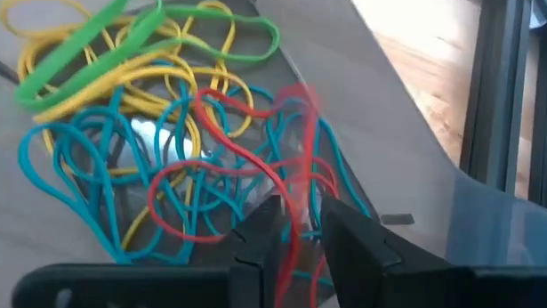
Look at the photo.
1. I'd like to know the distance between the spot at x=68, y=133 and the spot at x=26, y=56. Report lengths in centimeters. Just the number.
4.1
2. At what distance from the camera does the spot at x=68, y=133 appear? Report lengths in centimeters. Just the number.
12.5
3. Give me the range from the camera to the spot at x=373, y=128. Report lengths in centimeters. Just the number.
17.3
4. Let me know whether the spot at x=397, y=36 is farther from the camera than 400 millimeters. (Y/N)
N
